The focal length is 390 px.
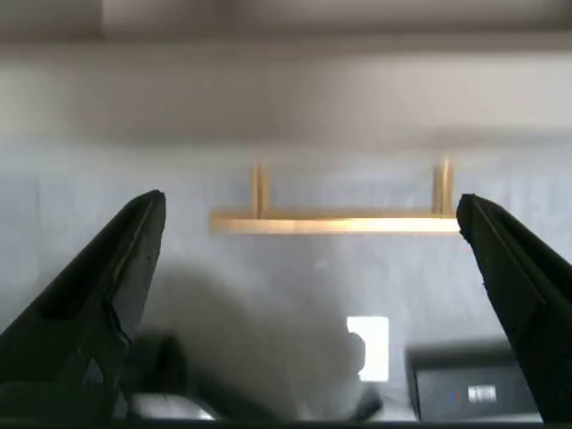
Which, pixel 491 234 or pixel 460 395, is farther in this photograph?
pixel 460 395

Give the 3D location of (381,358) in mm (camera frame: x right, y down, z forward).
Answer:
(71, 106, 287)

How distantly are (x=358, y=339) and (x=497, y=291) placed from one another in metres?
0.197

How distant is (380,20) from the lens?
273 mm

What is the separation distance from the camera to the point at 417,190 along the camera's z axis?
0.902 ft

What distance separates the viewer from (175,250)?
287 mm

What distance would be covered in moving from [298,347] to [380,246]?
0.098m

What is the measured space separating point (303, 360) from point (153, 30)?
0.267 metres

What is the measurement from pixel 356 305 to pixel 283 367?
0.074 m

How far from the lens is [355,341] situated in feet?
0.940

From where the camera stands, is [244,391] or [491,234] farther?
[244,391]

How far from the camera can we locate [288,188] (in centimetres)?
27.7

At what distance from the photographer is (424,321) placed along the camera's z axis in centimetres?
28.1

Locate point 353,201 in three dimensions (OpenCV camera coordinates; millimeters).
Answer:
(48, -9, 279)

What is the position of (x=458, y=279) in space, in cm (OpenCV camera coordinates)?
(12.2, 4.6, 27.5)

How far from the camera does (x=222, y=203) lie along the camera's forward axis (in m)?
0.285

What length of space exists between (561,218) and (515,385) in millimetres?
123

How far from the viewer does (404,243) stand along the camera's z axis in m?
0.274

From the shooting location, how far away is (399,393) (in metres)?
0.289

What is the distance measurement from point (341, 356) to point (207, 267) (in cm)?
11.9

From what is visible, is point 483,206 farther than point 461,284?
No
